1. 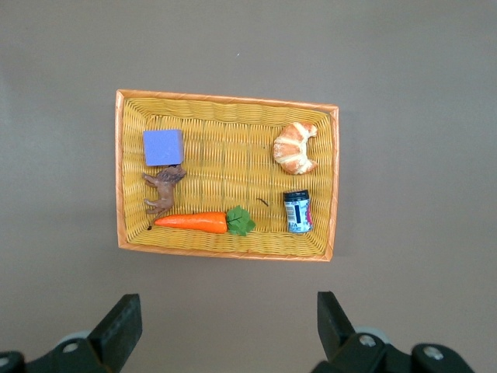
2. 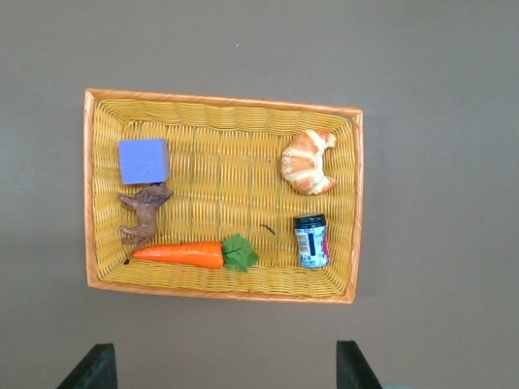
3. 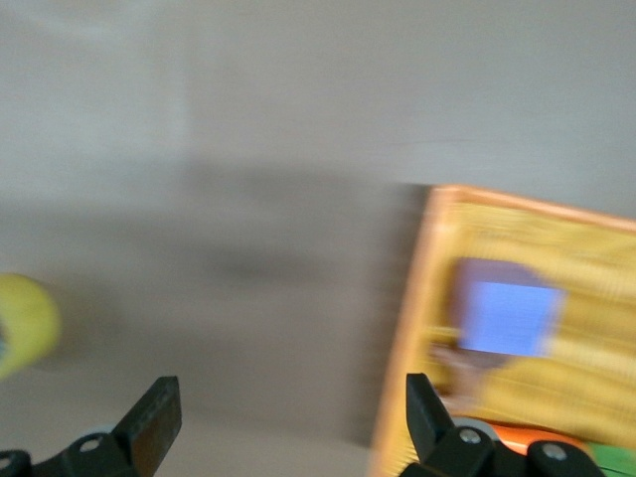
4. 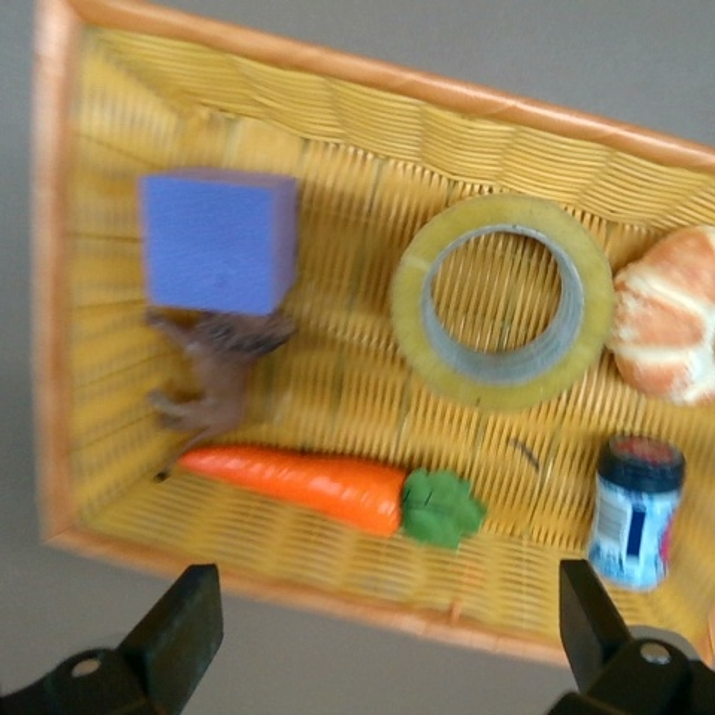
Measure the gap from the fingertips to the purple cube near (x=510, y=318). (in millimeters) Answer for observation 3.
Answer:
Distance is 207 mm.
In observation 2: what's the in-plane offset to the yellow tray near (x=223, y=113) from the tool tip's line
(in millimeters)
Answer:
It needs 26 mm left and 154 mm up.
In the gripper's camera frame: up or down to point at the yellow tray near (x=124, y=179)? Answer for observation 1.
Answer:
The gripper should go up.
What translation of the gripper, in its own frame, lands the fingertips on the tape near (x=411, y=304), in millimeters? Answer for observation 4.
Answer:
Head 3 mm right, 72 mm up and 133 mm forward.
